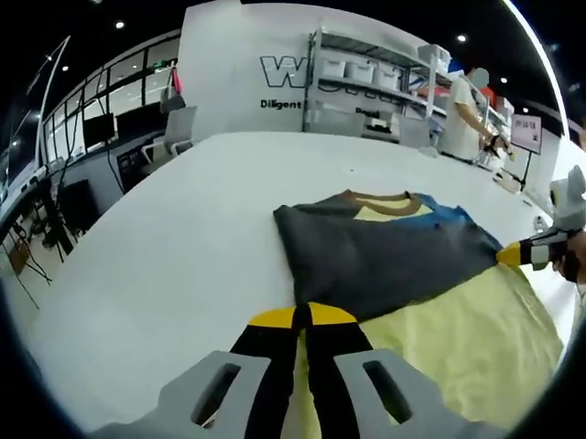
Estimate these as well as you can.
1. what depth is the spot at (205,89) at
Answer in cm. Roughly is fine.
Maybe 185 centimetres.
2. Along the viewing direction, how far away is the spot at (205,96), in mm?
Roughly 1907 millimetres from the viewpoint.
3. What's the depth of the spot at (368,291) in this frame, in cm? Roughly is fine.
I'd estimate 14 centimetres.
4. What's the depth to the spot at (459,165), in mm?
Looks like 825 millimetres.
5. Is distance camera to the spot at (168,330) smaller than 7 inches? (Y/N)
Y
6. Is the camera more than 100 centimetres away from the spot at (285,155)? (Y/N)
N
